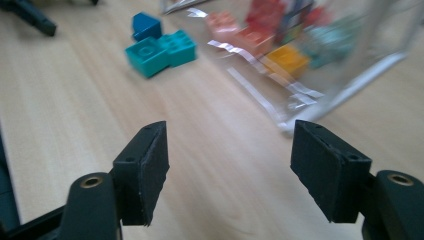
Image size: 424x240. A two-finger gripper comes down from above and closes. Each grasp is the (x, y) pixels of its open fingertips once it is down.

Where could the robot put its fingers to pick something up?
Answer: [[255, 70], [307, 68]]

